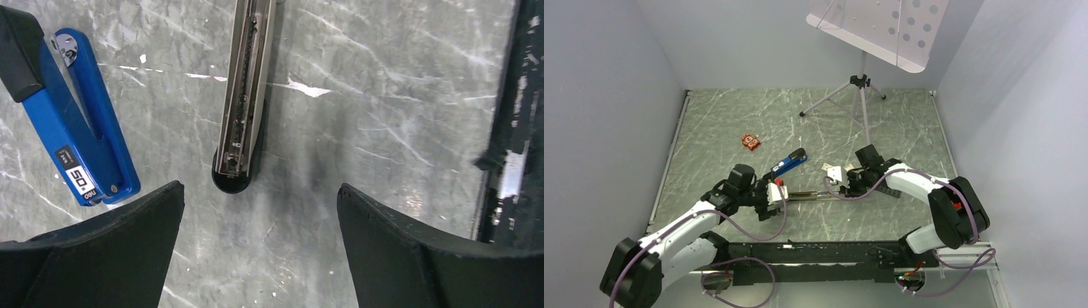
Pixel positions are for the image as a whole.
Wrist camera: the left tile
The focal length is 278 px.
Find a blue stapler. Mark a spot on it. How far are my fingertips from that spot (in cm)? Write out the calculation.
Where the fingertips would meet: pixel (260, 187), depth ≈ 14.9 cm
Blue stapler: pixel (77, 139), depth ≈ 19.0 cm
Forward = object depth - fingertip depth = 19.0 - 14.9 = 4.1 cm
Right of the fingertips ≈ -12.8 cm
Down from the fingertips ≈ -2.9 cm
Straight-line distance = √(forward² + right² + down²) = √(4.1² + (-12.8)² + (-2.9)²) = 13.7 cm
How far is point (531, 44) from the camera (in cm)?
16.9
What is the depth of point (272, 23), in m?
0.19
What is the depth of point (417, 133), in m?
0.18
